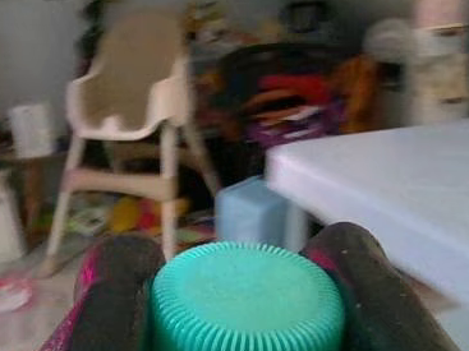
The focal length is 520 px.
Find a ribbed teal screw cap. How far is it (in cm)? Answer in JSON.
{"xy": [248, 314], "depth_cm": 7.4}
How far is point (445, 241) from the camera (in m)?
0.389
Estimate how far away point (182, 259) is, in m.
0.088
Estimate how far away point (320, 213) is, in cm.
53.0
